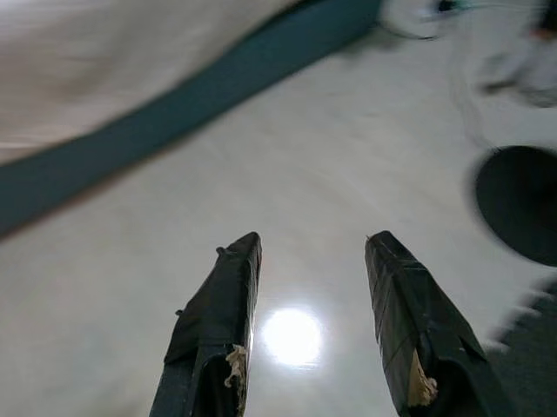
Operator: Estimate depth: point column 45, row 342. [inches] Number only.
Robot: 32.2
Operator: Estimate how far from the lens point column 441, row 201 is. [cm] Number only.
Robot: 90.6
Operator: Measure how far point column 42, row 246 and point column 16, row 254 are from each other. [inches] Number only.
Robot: 2.5
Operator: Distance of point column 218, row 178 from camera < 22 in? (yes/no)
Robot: No
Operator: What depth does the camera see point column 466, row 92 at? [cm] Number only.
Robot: 107.6
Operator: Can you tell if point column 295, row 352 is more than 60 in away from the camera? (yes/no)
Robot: No
